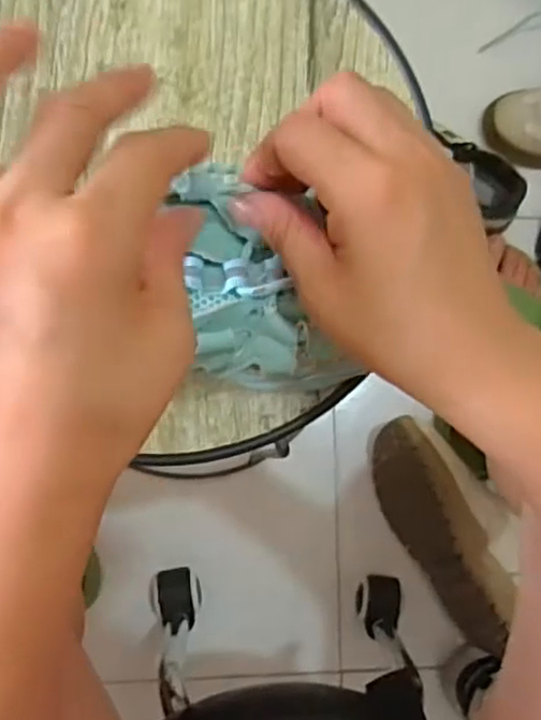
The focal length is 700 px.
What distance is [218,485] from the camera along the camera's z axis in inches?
30.77

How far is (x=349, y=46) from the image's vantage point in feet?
1.25

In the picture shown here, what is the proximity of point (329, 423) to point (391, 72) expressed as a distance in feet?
1.47

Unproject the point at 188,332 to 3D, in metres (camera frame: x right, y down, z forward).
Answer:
(-0.028, -0.009, 0.239)

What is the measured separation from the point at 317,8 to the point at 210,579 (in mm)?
590

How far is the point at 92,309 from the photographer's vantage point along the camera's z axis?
197mm

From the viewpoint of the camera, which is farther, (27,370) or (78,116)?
(78,116)

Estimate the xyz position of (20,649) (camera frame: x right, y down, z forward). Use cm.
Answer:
(-7.6, 8.9, 21.3)

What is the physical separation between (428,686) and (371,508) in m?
0.20

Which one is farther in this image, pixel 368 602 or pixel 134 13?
pixel 368 602

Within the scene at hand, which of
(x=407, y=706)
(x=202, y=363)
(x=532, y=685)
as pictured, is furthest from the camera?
(x=407, y=706)

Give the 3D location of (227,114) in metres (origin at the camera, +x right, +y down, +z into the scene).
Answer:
(-0.022, -0.127, 0.371)

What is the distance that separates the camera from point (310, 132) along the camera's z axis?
25.5cm

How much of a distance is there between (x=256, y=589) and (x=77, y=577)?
0.58 m

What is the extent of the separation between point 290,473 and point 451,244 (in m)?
0.56

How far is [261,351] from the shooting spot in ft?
0.98

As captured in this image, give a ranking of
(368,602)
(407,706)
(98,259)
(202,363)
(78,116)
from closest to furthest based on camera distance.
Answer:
(98,259) < (78,116) < (202,363) < (407,706) < (368,602)

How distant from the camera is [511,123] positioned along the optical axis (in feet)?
2.60

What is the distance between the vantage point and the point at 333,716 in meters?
0.46

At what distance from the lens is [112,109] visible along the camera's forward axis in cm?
23.0

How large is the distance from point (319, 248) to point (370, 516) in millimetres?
549

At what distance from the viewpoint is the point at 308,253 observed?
0.27 m

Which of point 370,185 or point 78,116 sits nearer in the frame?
point 78,116
